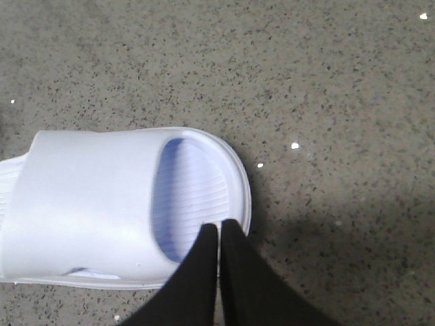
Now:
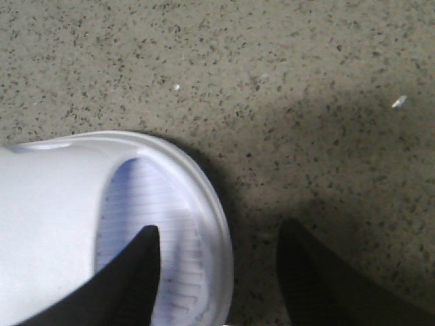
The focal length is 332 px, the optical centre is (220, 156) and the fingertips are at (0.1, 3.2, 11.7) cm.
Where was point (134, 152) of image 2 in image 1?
[181, 133]
